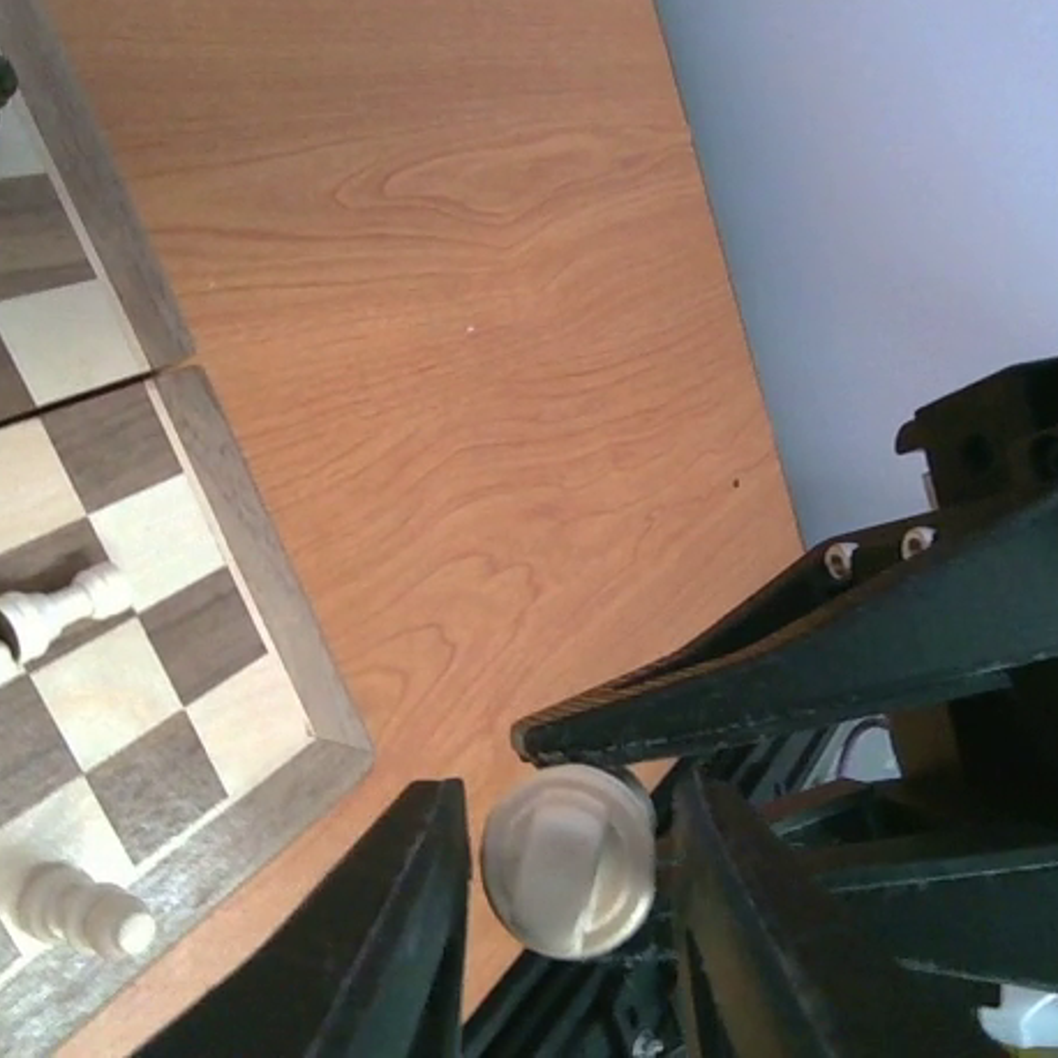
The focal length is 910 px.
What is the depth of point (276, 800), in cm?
27.2
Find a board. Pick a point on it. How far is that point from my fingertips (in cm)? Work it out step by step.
Where the fingertips would meet: pixel (573, 833), depth ≈ 9.5 cm
Board: pixel (183, 733), depth ≈ 25.2 cm
Forward = object depth − fingertip depth = 25.2 − 9.5 = 15.7 cm
Right of the fingertips ≈ -10.8 cm
Down from the fingertips ≈ 2.9 cm
Straight-line distance = √(forward² + right² + down²) = √(15.7² + (-10.8)² + 2.9²) = 19.3 cm
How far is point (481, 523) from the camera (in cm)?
39.4
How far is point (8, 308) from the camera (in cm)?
22.8
